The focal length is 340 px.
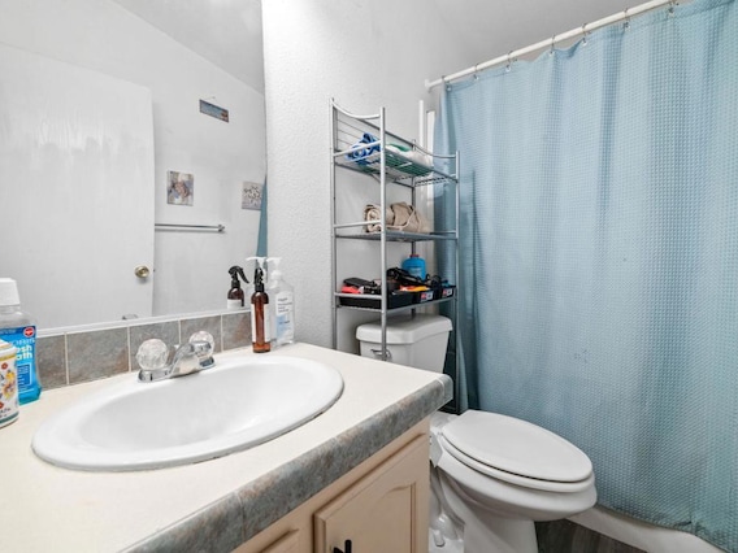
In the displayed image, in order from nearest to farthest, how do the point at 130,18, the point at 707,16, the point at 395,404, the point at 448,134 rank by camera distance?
the point at 395,404
the point at 130,18
the point at 707,16
the point at 448,134

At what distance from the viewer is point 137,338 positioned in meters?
0.66

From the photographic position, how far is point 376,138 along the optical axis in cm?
116

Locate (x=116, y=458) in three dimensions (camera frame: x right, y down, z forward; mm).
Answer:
(-267, 192, 350)

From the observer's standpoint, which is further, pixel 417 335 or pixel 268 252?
pixel 417 335

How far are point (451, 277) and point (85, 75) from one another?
1.34m

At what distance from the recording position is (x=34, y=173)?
546mm

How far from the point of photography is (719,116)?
1.05m

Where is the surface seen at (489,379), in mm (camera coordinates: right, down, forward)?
(512, 442, 1454)

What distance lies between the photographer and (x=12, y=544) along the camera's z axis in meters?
0.25

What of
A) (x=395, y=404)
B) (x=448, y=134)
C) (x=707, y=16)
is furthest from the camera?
(x=448, y=134)

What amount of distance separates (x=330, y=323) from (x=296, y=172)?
480 millimetres

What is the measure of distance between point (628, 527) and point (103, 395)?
1625 millimetres

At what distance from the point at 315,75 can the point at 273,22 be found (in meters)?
0.17

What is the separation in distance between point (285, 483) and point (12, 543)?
0.68 feet

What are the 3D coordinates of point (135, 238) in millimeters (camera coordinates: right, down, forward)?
(-465, -76, 661)

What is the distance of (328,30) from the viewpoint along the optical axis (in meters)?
1.06

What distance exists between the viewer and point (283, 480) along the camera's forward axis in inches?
13.7

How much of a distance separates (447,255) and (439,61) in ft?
3.12

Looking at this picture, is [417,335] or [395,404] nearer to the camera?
[395,404]

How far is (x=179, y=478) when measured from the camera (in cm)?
34

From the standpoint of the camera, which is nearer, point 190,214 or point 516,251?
point 190,214

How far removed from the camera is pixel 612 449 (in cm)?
119
